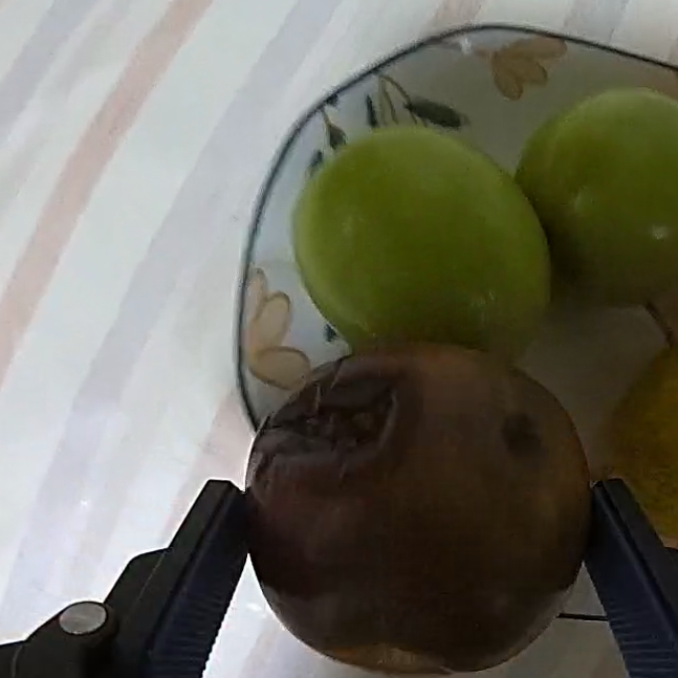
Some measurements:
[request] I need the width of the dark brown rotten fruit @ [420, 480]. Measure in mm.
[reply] 54 millimeters.
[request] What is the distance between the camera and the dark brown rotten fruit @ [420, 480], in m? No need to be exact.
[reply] 0.09 meters.
